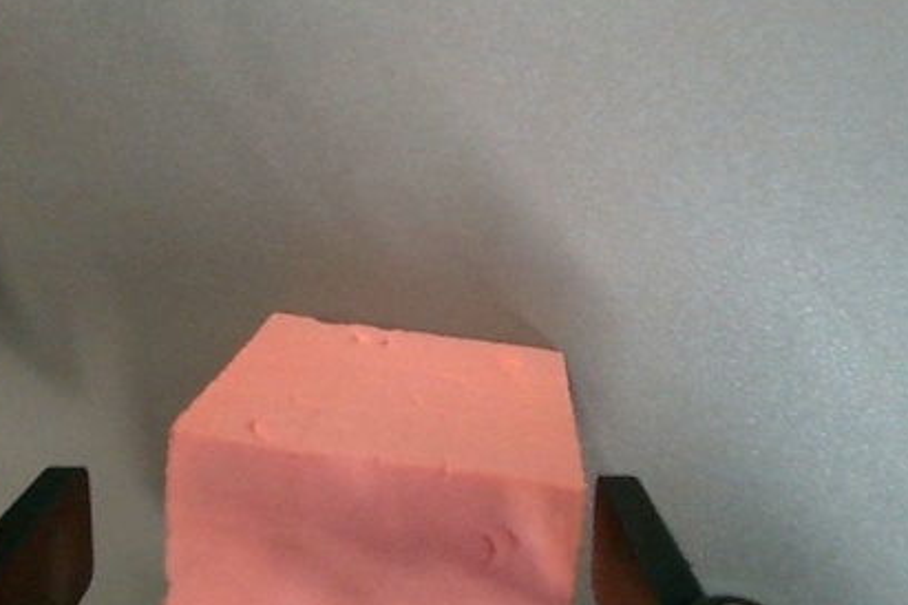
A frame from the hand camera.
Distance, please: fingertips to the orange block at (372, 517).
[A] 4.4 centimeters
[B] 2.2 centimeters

A

